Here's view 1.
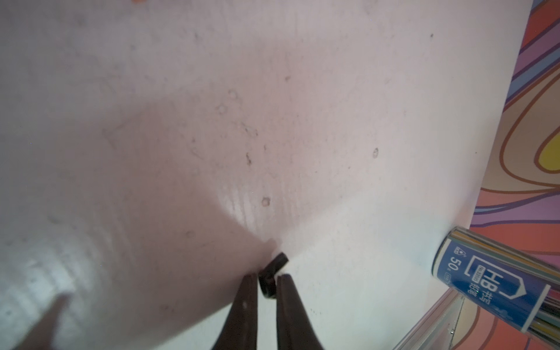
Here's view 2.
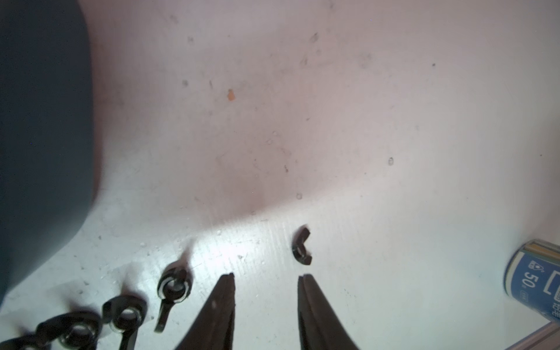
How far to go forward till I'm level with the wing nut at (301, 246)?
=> Close to 0.045m.
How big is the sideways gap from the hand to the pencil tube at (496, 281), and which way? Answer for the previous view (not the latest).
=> It comes to 0.216m to the right.
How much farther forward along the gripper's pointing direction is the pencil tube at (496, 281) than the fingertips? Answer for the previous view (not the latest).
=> I'd say 0.064m.
